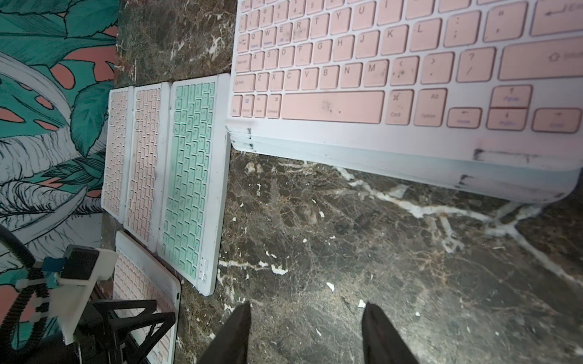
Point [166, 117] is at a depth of 14.9 in.
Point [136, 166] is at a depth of 17.8 in.
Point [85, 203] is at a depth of 23.7 in.
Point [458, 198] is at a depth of 5.7 in.
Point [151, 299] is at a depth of 15.9 in.
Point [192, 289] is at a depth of 13.3 in.
